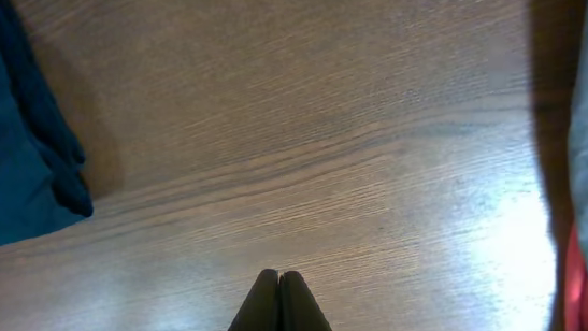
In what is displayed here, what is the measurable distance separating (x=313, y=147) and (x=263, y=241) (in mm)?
91

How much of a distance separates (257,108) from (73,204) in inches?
7.49

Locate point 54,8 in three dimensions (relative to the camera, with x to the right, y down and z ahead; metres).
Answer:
(-0.186, -0.122, 0.258)

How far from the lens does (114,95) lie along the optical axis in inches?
10.71

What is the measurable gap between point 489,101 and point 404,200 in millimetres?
89

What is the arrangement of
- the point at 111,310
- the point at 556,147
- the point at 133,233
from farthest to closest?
the point at 111,310 > the point at 133,233 > the point at 556,147

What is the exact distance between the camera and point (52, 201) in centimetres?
29.9

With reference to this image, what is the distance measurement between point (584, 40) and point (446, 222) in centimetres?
14.0

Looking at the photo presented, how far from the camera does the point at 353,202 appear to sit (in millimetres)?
272

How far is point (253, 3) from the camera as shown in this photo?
9.44 inches

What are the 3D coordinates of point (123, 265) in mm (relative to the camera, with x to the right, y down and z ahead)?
(-160, 94, 319)

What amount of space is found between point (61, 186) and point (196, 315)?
0.168m

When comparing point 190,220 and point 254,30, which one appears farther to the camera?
point 190,220

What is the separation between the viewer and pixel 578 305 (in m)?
0.261

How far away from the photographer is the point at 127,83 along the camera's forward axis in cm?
26.8

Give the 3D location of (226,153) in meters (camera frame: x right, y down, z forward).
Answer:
(-0.054, -0.010, 0.274)

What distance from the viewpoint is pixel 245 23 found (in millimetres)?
244

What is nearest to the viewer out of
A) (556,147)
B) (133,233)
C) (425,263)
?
(556,147)

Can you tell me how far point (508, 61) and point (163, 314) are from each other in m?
0.352

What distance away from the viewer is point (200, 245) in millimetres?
301

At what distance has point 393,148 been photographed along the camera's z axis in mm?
256

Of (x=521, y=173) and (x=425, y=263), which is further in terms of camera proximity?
(x=425, y=263)
